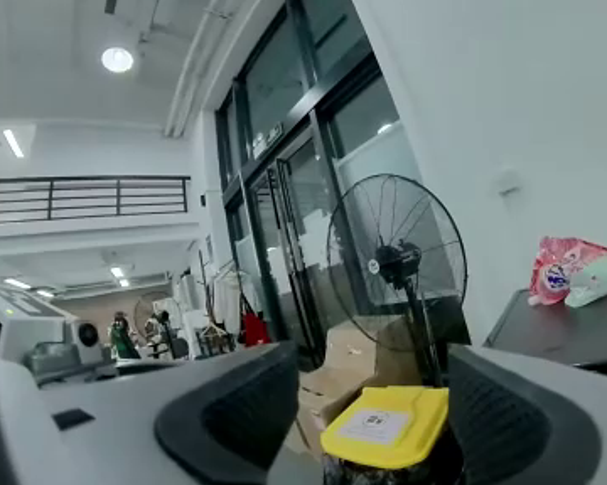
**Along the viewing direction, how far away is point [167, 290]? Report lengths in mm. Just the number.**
5185

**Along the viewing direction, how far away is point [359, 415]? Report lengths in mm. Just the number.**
821

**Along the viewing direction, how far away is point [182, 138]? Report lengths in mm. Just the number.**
4927

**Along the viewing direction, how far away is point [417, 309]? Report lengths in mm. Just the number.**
1068

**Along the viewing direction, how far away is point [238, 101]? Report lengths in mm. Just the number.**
3735

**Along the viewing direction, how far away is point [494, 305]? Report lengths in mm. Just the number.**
924

